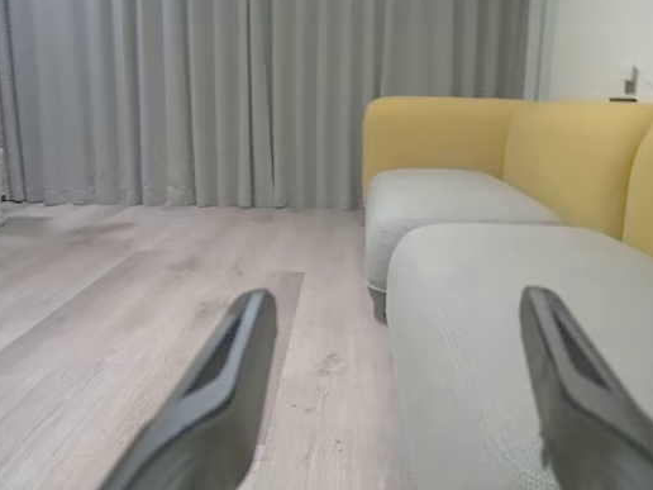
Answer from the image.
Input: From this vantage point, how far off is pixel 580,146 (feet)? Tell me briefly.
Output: The depth is 6.0 ft.
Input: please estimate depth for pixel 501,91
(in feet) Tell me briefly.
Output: Around 11.7 ft.
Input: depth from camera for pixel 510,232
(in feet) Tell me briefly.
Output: Roughly 4.6 ft.
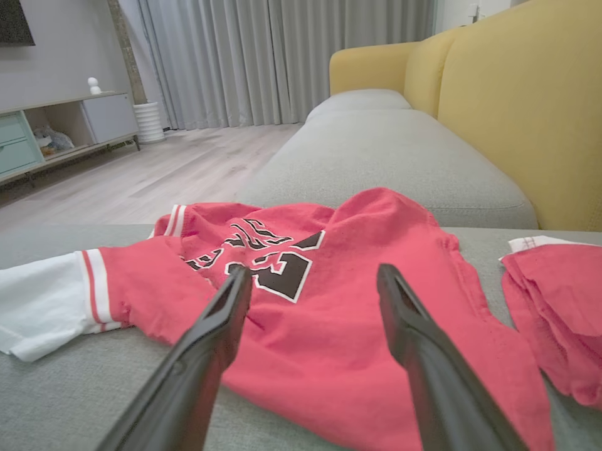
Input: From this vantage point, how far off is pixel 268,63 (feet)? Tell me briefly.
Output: The depth is 11.2 ft.
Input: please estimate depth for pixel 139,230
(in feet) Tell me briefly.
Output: Around 1.4 ft.
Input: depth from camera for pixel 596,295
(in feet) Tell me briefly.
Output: Roughly 0.6 ft.
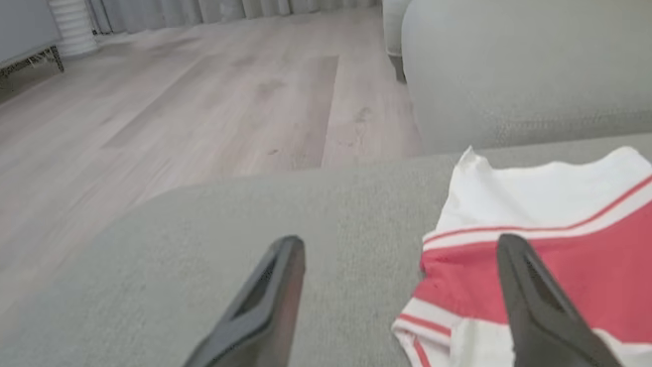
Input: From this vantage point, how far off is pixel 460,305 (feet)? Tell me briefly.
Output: The depth is 0.7 ft.
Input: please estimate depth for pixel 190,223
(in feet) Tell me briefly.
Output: Around 1.2 ft.
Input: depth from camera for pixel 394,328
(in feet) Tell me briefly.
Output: Roughly 0.7 ft.
